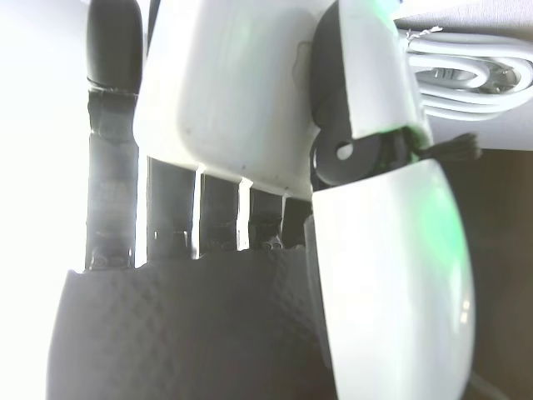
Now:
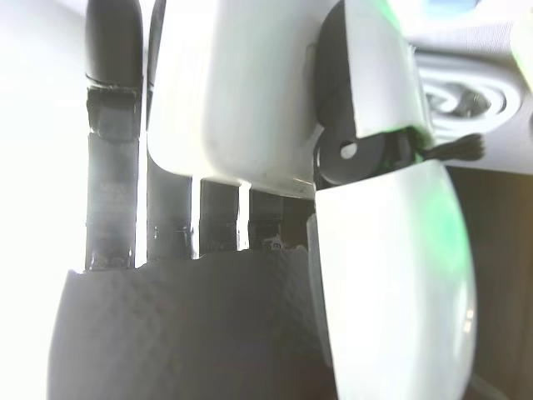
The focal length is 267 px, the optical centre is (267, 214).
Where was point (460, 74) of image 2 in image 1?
[491, 47]
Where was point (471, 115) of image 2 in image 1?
[500, 91]
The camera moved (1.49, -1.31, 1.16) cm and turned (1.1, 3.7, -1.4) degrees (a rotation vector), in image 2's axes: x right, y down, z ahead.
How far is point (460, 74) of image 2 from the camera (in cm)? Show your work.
In image 1: (491, 47)
Lens distortion: too large to triangulate
Depth by eye: about 16.2 cm
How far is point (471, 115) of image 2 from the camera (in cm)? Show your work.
In image 1: (500, 91)
Lens distortion: too large to triangulate
Depth by eye: about 19.0 cm
